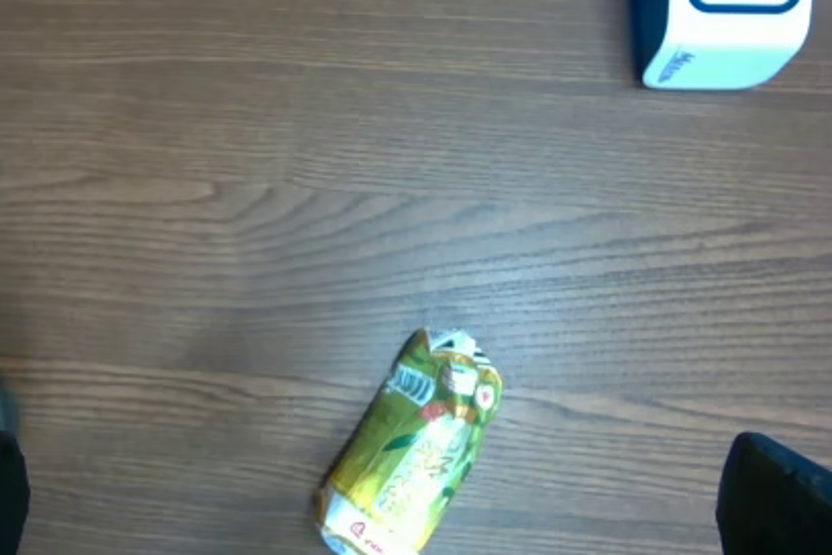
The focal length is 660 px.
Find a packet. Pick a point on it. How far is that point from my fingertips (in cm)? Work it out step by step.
Where the fingertips would meet: pixel (356, 471), depth: about 9.5 cm
Packet: pixel (406, 460), depth: about 36.3 cm
Forward = object depth - fingertip depth = 36.3 - 9.5 = 26.8 cm
Right of the fingertips: about 2.5 cm
Down from the fingertips: about 8.8 cm
Total distance = sqrt(forward^2 + right^2 + down^2) = sqrt(26.8^2 + 2.5^2 + 8.8^2) = 28.3 cm
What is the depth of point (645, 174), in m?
0.45
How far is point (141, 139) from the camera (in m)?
0.45
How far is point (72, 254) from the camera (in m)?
0.43
